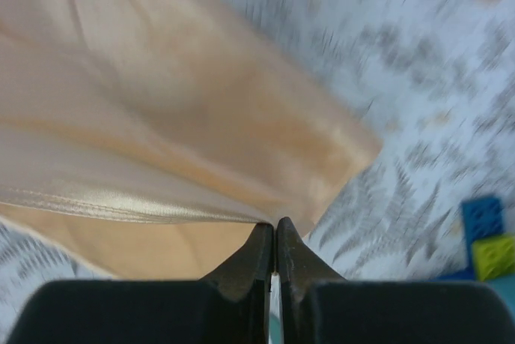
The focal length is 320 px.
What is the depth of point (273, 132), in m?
0.25
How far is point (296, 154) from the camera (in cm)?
25.4
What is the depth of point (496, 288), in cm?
25.9
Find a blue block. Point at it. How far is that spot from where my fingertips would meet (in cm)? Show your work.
Where the fingertips would meet: pixel (275, 223), depth ≈ 14.9 cm
Blue block: pixel (482, 210), depth ≈ 26.5 cm
Forward = object depth - fingertip depth = 26.5 - 14.9 = 11.6 cm
Right of the fingertips ≈ 17.1 cm
Down from the fingertips ≈ 0.4 cm
Straight-line distance = sqrt(forward^2 + right^2 + down^2) = sqrt(11.6^2 + 17.1^2 + 0.4^2) = 20.7 cm
